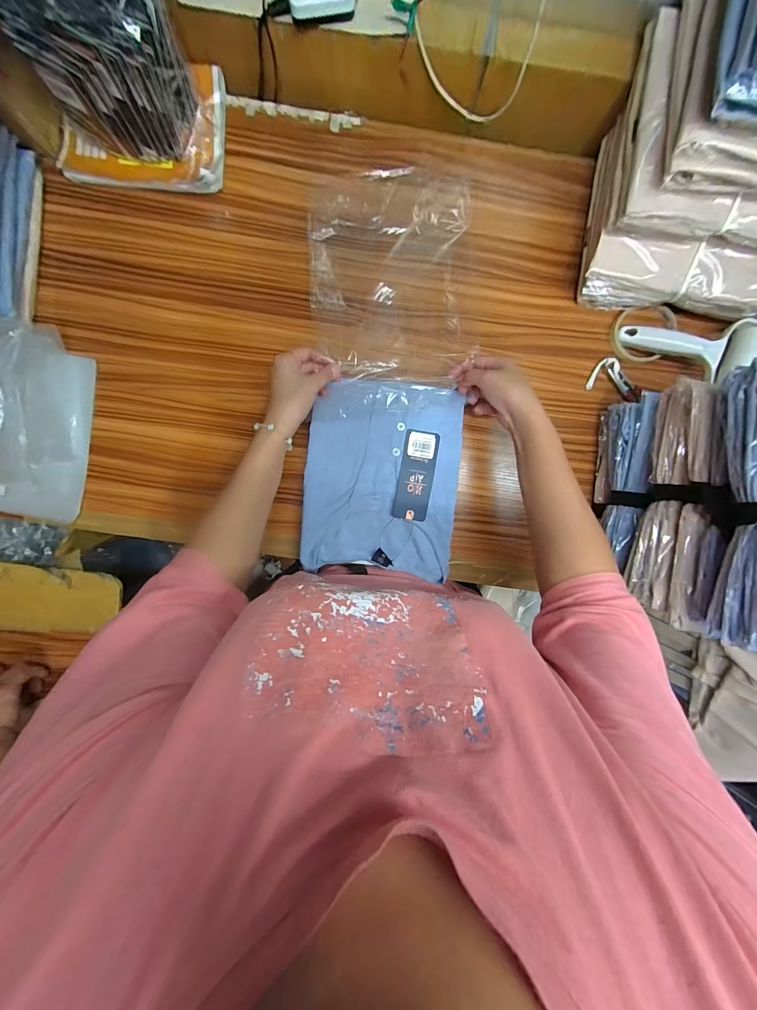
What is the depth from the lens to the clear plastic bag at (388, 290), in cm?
47.1
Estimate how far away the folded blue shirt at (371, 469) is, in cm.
48.0
